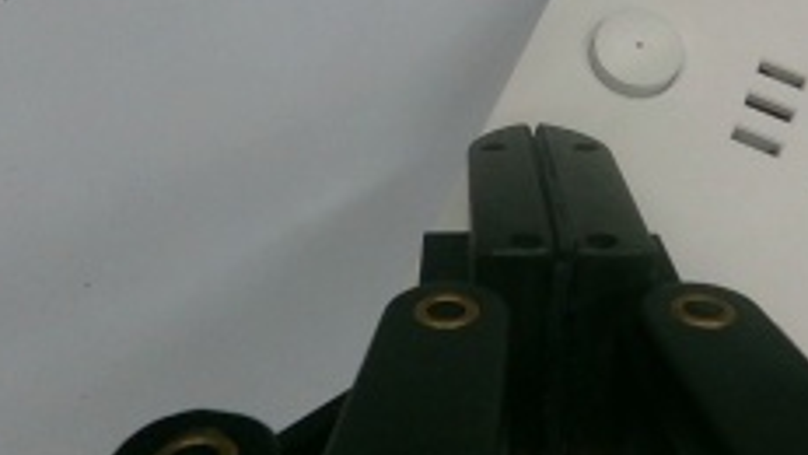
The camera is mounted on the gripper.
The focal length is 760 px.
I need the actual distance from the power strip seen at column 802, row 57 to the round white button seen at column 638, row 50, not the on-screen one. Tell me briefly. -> roughly 2.7 cm
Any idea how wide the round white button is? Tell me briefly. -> Close to 1.5 cm.
